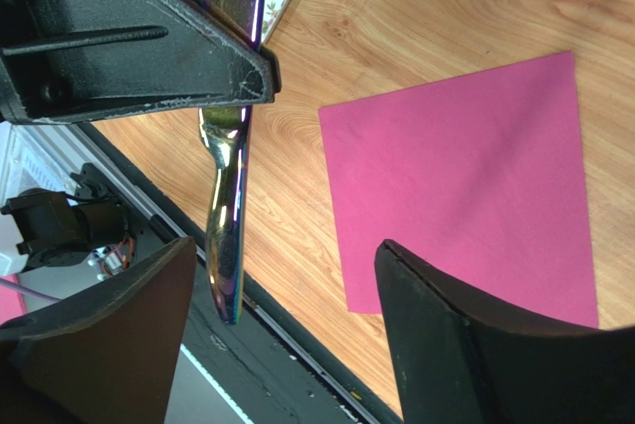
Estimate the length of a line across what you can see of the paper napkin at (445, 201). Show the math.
True size ≈ 20.0 cm
Opposite edges: (333, 212), (585, 189)
Size in the image = √((585 − 333)² + (212 − 189)²) = 253 px
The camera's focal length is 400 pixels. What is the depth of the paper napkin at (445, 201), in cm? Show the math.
Distance from the camera = focal length × true size / size in the image = 400 × 20.0 / 253 = 31.6 cm
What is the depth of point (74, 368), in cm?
6.7
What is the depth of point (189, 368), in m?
0.532
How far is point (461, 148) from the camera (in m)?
0.321
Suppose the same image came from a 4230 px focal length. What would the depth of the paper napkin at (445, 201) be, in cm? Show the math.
Distance from the camera = focal length × true size / size in the image = 4230 × 20.0 / 253 = 334.4 cm
